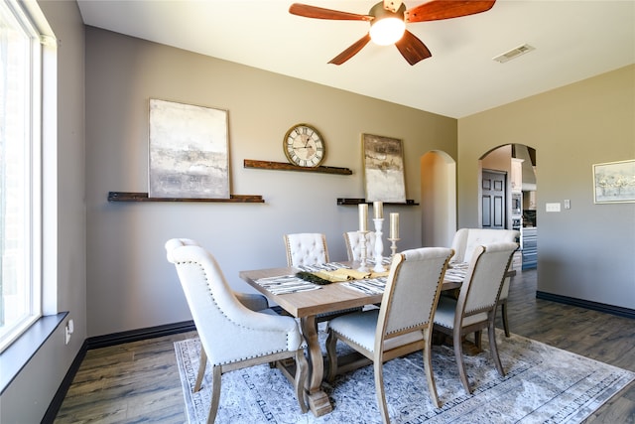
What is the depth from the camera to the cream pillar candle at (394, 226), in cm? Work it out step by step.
Edge pixels: (394, 212), (394, 238)
Physical size parallel to the image plane: about 20.0 cm
Size in the image = 238 - 212 = 26 px
Focal length: about 300 px
Depth = focal length * physical size / size in the image = 300 * 20.0 / 26 = 230.8 cm
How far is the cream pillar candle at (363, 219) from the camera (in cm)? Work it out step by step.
Edge pixels: (363, 203), (363, 232)
Physical size parallel to the image plane: about 22.2 cm
Size in the image = 232 - 203 = 29 px
Depth = focal length * physical size / size in the image = 300 * 22.2 / 29 = 229.7 cm
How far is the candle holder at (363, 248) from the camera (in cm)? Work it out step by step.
Edge pixels: (363, 230), (363, 271)
Physical size parallel to the image plane: about 32.8 cm
Size in the image = 271 - 230 = 41 px
Depth = focal length * physical size / size in the image = 300 * 32.8 / 41 = 240.0 cm
